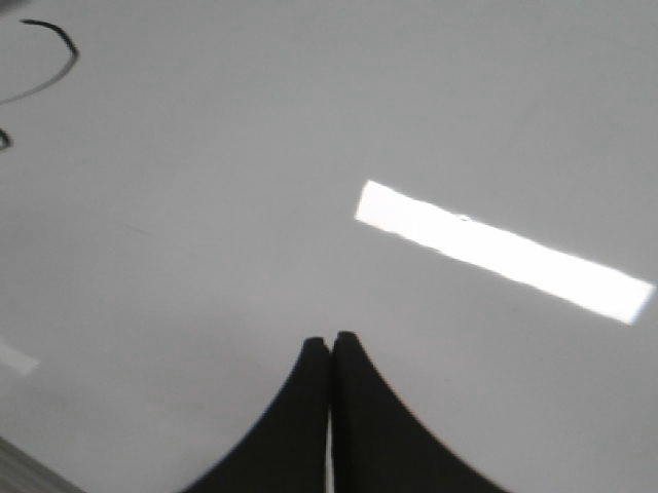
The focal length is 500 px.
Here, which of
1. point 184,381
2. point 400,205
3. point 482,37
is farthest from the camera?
point 482,37

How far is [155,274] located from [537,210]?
170 millimetres

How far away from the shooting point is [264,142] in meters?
0.241

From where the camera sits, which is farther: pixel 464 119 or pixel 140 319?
pixel 464 119

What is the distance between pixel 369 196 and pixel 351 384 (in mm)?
147

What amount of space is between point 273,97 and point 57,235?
0.119 m

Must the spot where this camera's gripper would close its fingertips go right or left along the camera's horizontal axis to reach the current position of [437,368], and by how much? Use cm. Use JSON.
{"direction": "right", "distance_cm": 4.1}

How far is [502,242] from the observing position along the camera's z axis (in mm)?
220

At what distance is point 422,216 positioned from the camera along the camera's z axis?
8.87 inches

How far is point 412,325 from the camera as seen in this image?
0.682 ft

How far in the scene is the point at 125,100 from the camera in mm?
253

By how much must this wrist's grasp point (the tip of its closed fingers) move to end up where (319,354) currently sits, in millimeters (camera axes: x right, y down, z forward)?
(-4, -8, -15)

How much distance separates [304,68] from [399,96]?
51 mm

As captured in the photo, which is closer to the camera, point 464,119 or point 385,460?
point 385,460

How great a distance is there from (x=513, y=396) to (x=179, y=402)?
13.0cm

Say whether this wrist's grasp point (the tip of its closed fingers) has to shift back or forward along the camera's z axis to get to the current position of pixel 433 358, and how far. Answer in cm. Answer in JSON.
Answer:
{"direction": "forward", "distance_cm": 8.5}

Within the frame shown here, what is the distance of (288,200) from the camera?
0.754ft

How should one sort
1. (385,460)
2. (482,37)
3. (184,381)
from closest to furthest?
(385,460), (184,381), (482,37)

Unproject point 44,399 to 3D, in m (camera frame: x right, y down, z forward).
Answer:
(-0.113, 0.064, 0.200)

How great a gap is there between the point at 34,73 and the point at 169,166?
9.4 cm

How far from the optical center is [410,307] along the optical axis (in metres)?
0.211

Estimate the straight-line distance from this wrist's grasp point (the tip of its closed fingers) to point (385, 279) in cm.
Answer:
10.1

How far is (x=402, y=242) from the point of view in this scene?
0.221m

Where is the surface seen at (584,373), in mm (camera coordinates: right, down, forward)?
(99, 54, 200)

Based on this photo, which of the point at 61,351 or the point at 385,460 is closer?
the point at 385,460

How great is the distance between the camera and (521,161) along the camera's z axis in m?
0.234

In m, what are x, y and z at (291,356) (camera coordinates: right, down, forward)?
(-0.017, 0.049, 0.204)
